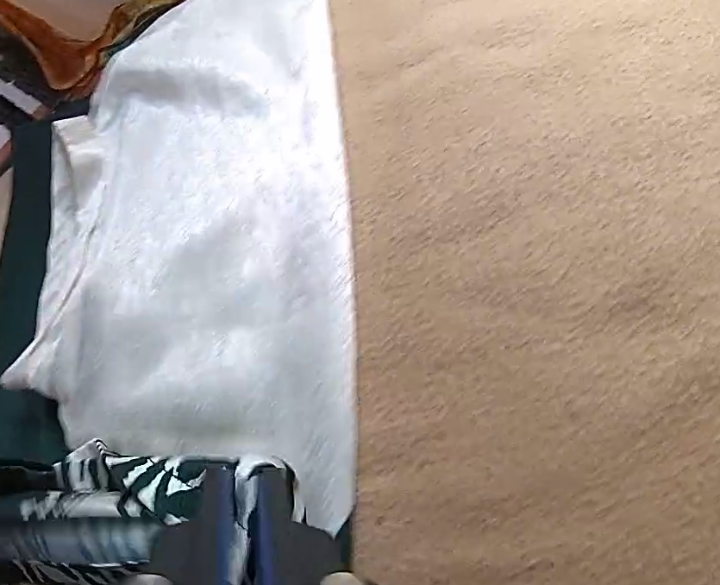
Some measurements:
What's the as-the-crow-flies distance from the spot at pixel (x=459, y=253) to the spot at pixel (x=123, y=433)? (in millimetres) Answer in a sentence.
I'd say 135 millimeters.

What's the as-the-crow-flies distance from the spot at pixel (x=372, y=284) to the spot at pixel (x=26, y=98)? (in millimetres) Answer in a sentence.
I'd say 411 millimeters.

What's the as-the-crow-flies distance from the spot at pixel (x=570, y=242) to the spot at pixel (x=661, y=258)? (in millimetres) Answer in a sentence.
I'd say 26 millimeters.

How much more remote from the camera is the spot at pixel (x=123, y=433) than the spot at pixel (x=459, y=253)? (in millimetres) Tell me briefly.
By about 30 millimeters.

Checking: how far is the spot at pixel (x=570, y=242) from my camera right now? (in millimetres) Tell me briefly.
Roughly 132 millimeters from the viewpoint.

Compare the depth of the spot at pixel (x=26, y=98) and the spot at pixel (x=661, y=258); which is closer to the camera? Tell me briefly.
Going with the spot at pixel (x=661, y=258).

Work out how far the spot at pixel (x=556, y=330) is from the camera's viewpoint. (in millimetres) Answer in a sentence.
It's about 126 millimeters away.

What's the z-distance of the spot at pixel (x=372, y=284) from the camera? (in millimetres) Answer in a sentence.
I'd say 158 millimeters.

